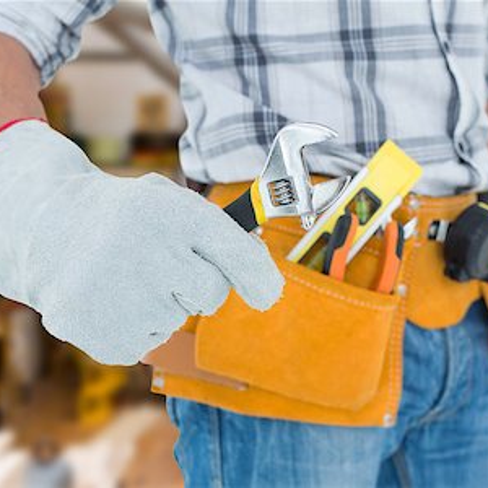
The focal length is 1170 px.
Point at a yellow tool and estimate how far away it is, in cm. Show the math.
Pixel: (363, 202)
Endpoints: (291, 261), (409, 156)
Size in the image = √((409 − 291)² + (261 − 156)²) = 158 px
Physical size ≈ 14.3 cm
Depth = focal length × physical size ÷ size in the image = 1170 × 14.3 ÷ 158 = 105.9 cm
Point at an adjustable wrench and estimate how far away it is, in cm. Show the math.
Pixel: (288, 181)
Endpoints: (246, 230), (332, 130)
Size in the image = √((332 − 246)² + (230 − 130)²) = 132 px
Physical size ≈ 10.4 cm
Depth = focal length × physical size ÷ size in the image = 1170 × 10.4 ÷ 132 = 92.2 cm
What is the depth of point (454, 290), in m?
1.197
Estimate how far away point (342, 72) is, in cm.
110.8
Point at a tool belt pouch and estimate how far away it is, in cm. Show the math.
Pixel: (295, 345)
Endpoints: (145, 361), (402, 335)
Size in the image = √((402 − 145)² + (361 − 335)²) = 258 px
Physical size ≈ 23.8 cm
Depth = focal length × physical size ÷ size in the image = 1170 × 23.8 ÷ 258 = 107.9 cm
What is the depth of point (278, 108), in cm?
111.6
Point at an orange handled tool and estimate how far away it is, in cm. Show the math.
Pixel: (340, 246)
Endpoints: (331, 277), (348, 212)
Size in the image = √((348 − 331)² + (277 − 212)²) = 67 px
Physical size ≈ 6.1 cm
Depth = focal length × physical size ÷ size in the image = 1170 × 6.1 ÷ 67 = 106.5 cm
